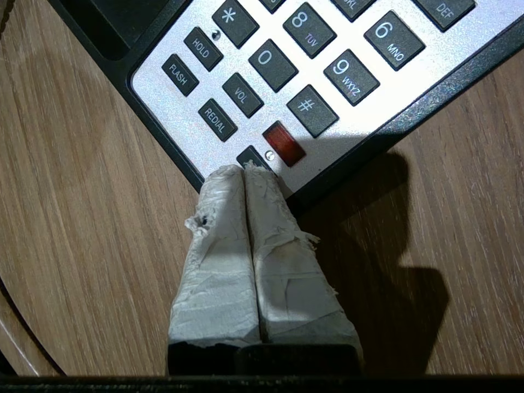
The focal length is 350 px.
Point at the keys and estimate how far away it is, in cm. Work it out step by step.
Position in the image: (275, 60)
Endpoints: (258, 49), (287, 82)
Size in the image = √((287 - 258)² + (82 - 49)²) = 44 px
Physical size ≈ 1.5 cm
Depth = focal length · physical size / size in the image = 350 · 1.5 / 44 = 11.9 cm
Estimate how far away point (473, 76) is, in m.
0.097
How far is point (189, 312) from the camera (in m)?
0.076
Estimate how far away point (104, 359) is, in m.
0.191
